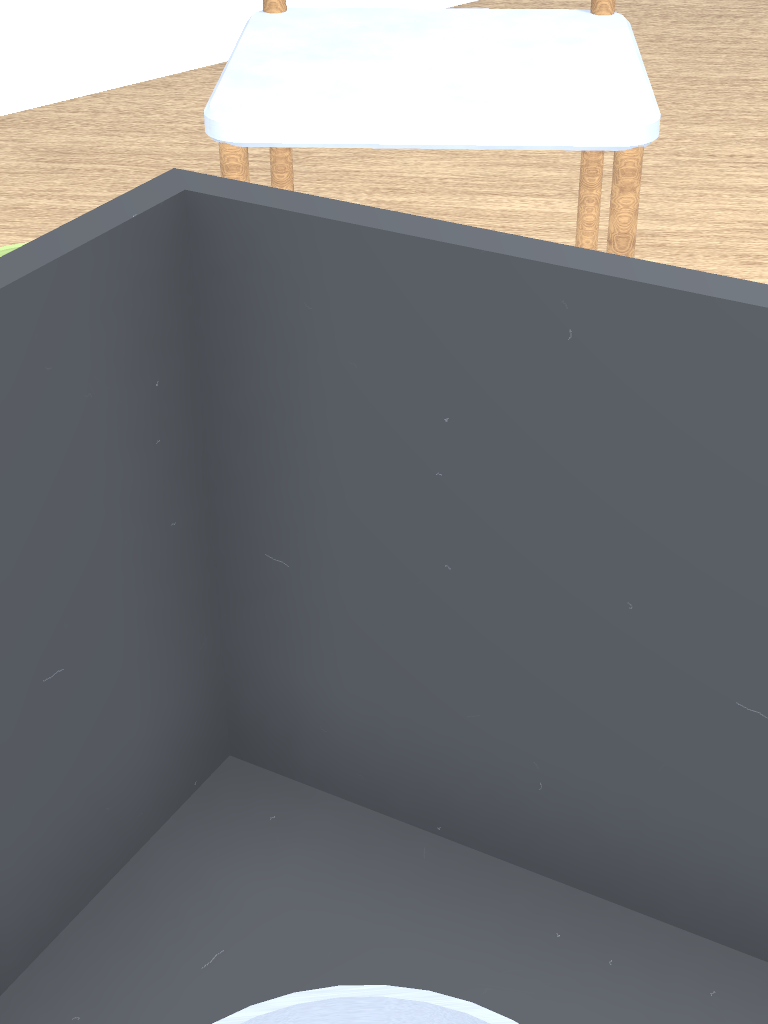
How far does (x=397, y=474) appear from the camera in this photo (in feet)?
1.147

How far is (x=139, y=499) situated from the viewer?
0.356 meters

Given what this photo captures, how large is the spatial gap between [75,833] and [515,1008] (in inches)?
4.46

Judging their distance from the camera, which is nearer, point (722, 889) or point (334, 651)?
point (722, 889)

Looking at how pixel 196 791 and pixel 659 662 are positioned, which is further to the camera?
pixel 196 791

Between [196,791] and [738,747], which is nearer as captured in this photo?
[738,747]

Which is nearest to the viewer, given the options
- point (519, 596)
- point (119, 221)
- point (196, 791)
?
point (119, 221)

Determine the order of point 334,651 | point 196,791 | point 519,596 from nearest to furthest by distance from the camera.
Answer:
point 519,596, point 334,651, point 196,791

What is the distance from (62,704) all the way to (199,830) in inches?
2.84

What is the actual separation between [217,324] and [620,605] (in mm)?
113

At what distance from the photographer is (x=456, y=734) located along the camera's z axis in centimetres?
38.1

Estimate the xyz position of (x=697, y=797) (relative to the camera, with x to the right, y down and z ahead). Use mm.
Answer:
(73, 66, 351)

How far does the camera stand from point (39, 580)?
1.083 ft

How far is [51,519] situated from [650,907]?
17.5 centimetres

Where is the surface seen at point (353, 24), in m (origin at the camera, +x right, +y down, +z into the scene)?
(-0.034, -0.551, 1.713)

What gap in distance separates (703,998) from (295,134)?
1.189 metres

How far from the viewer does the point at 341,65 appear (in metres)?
1.576

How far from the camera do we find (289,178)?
73.49 inches

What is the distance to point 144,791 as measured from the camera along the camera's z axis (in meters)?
0.393

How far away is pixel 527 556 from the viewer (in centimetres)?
34.2

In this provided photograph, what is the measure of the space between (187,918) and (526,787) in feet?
0.297

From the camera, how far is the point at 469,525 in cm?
34.6

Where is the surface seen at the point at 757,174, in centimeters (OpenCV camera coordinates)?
(64.5, -58.3, 262.0)
